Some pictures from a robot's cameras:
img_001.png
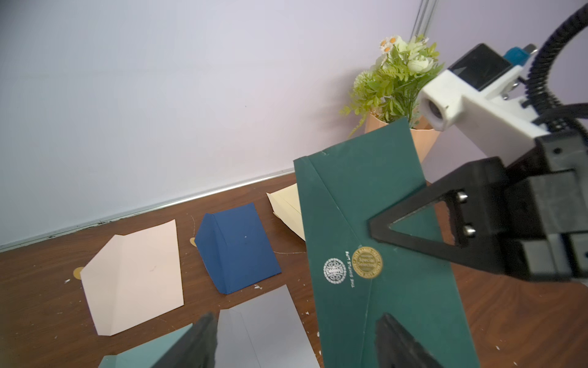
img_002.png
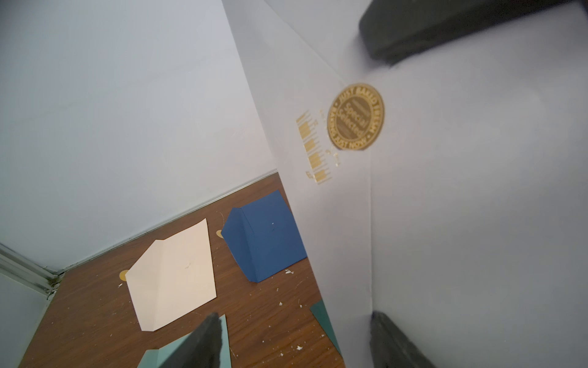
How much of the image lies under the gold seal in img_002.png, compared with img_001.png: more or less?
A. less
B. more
B

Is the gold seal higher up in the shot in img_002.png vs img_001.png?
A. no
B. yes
B

